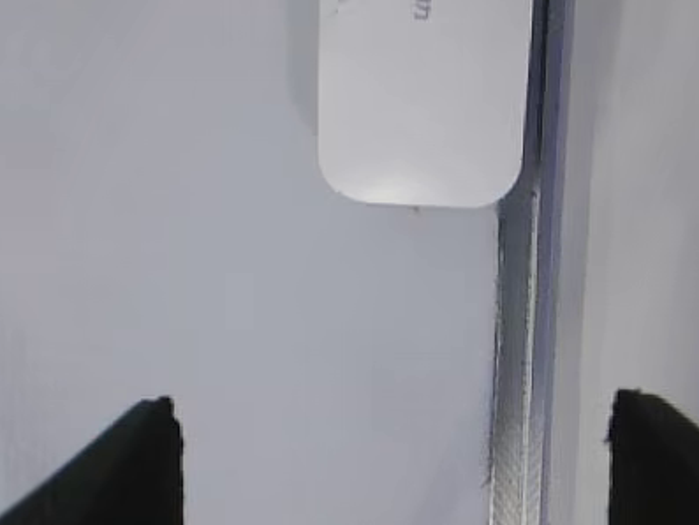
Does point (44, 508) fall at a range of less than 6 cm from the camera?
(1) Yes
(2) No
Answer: 2
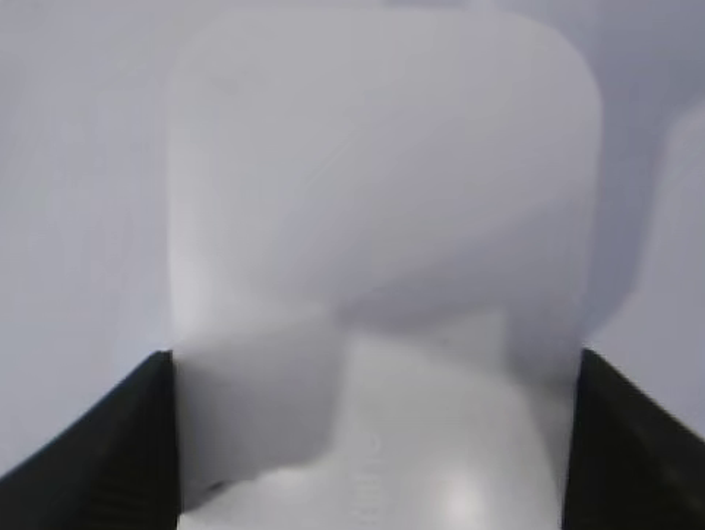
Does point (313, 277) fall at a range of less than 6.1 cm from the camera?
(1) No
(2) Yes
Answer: 1
